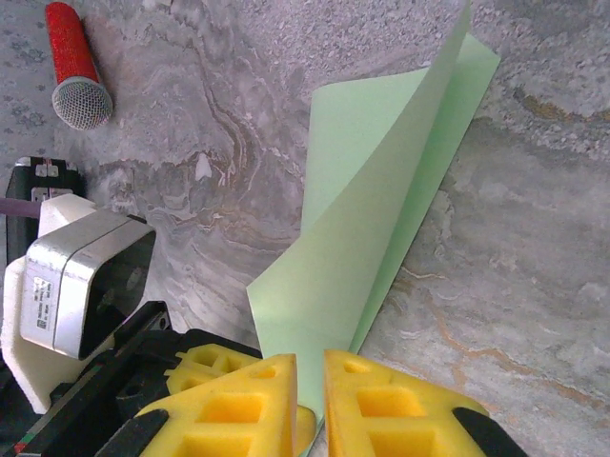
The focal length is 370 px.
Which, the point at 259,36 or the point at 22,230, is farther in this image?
the point at 22,230

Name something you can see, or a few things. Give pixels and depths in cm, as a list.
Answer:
- sheet [381,219]: 12.6 cm

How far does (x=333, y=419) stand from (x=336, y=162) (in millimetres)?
110

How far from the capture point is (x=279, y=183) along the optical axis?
0.612 feet

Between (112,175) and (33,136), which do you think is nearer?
(112,175)

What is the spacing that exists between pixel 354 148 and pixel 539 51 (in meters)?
0.068

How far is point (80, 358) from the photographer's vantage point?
0.126 meters

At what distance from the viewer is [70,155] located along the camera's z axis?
1.784ft

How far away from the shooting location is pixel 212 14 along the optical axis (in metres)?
0.236

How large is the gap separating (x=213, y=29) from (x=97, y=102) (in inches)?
7.69

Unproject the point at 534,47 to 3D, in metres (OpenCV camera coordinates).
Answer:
(0.064, -0.051, 0.103)

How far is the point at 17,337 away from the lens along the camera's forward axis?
0.126 meters

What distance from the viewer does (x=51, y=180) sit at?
17.35 inches

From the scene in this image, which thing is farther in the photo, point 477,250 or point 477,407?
point 477,250

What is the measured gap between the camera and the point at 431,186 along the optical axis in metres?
0.126

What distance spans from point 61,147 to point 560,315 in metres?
0.689

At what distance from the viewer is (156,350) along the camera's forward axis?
0.164 metres

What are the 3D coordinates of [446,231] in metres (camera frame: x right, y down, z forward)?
(0.046, 0.001, 0.123)
